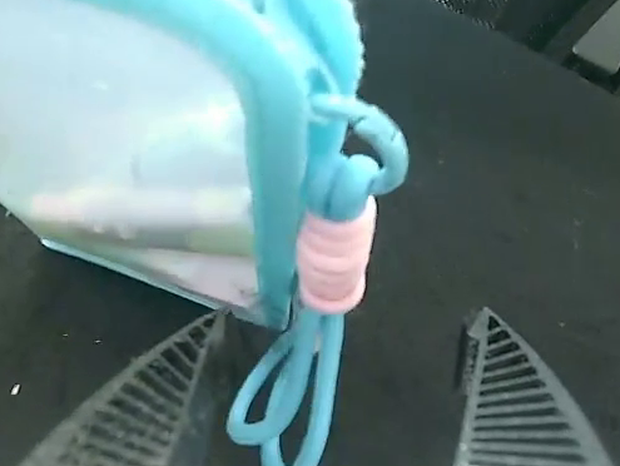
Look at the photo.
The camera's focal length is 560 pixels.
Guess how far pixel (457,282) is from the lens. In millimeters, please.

278

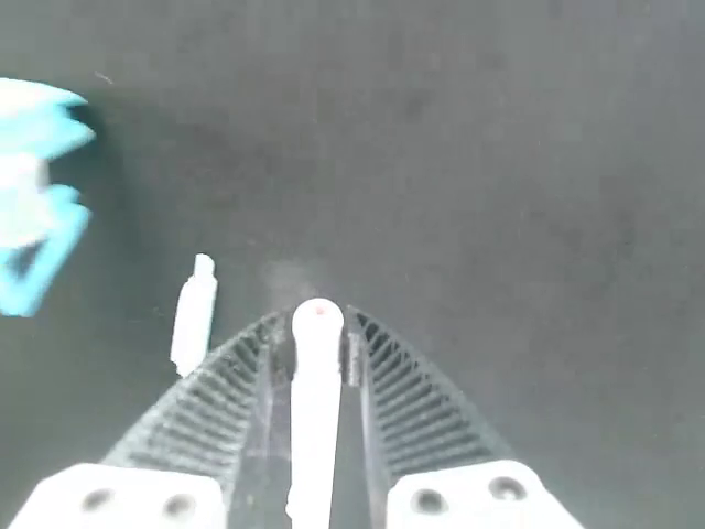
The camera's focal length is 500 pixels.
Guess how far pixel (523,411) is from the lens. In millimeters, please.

292

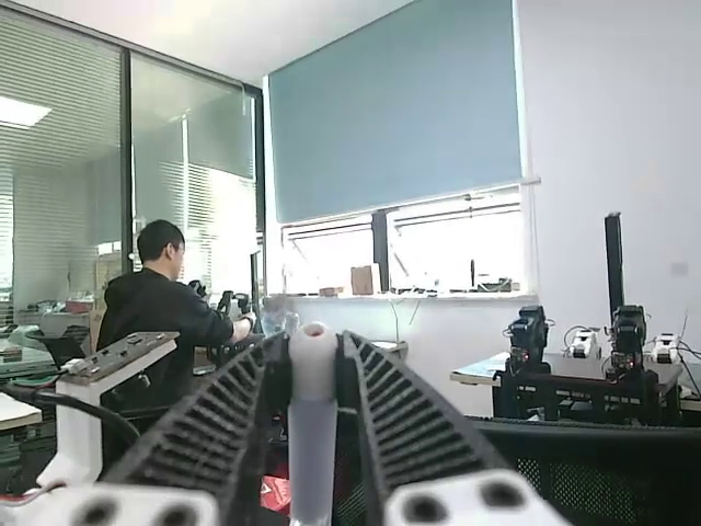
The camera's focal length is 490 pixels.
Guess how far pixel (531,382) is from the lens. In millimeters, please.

1195

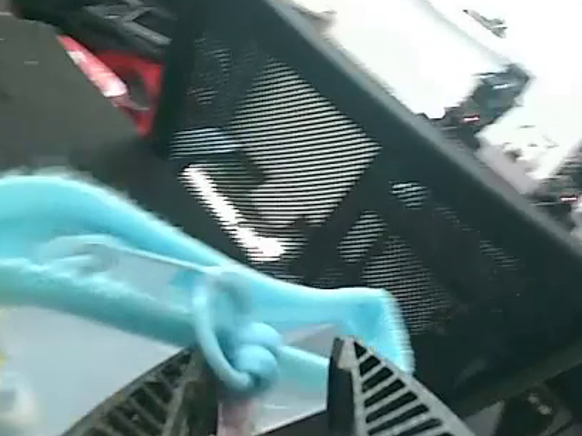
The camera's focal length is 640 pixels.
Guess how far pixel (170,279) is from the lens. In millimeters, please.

130

